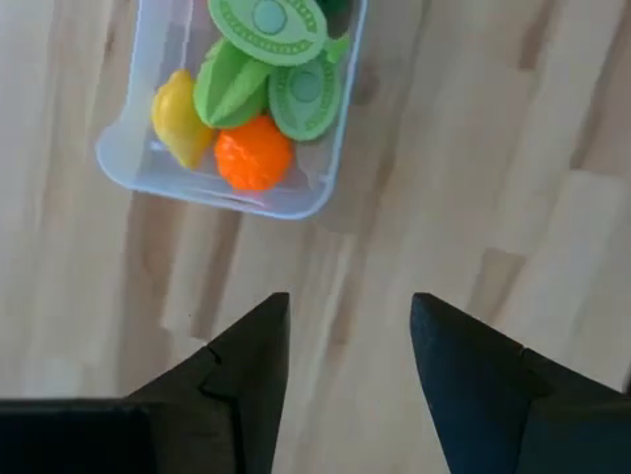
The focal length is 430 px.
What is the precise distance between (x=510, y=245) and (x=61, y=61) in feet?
1.210

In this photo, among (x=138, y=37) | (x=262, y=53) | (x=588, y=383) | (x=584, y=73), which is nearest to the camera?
(x=588, y=383)

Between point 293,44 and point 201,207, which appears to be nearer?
point 293,44

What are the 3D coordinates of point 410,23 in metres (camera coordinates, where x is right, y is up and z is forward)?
(0.067, 0.151, 0.300)

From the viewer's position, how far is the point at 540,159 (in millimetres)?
304

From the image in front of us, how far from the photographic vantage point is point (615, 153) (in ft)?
0.983

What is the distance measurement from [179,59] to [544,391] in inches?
13.03

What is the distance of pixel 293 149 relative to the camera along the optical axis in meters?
0.317

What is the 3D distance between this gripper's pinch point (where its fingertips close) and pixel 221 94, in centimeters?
19.9

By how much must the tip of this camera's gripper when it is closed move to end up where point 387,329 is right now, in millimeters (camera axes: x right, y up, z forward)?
(44, -52, 220)

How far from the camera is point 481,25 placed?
29.7 centimetres

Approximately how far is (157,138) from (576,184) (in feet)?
1.032

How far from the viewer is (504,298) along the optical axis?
31.9cm

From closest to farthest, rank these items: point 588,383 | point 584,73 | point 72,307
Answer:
point 588,383
point 584,73
point 72,307

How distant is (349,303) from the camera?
1.080 feet

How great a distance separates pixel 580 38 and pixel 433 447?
12.73 inches

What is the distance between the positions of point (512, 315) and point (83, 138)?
359mm

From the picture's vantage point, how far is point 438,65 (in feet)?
0.992

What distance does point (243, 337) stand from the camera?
0.256ft

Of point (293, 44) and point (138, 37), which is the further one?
point (138, 37)

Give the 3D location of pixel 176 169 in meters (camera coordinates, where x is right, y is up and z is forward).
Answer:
(-0.108, 0.053, 0.332)

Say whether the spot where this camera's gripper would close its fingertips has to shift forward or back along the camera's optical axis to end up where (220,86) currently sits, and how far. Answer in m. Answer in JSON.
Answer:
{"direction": "forward", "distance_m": 0.151}

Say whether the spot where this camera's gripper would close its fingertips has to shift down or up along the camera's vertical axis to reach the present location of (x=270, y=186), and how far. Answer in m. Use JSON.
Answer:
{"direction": "up", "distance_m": 0.055}

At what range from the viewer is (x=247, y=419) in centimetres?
6.3

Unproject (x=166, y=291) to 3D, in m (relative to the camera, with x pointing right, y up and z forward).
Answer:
(-0.121, -0.044, 0.345)

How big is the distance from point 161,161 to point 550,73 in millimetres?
293

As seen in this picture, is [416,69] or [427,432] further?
[427,432]
